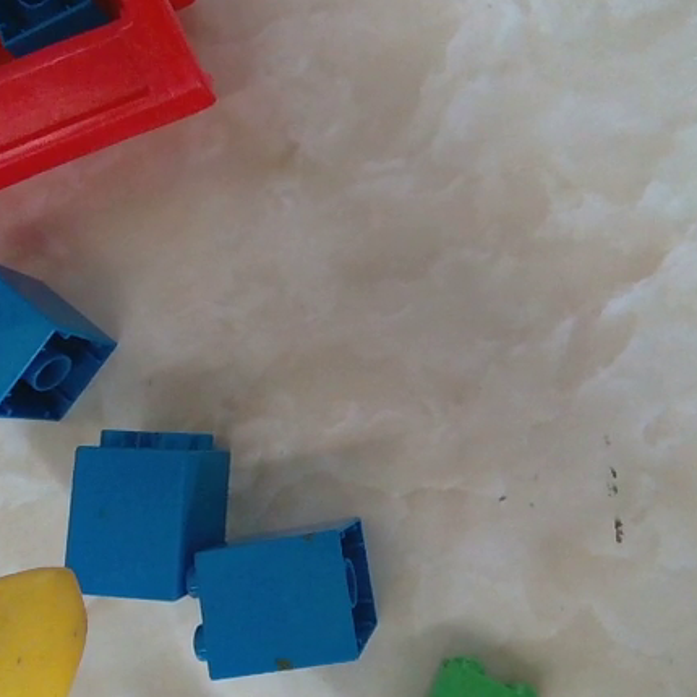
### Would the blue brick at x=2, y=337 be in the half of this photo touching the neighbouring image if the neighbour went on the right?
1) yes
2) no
2

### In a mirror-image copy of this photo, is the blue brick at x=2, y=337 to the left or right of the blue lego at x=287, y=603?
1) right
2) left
1

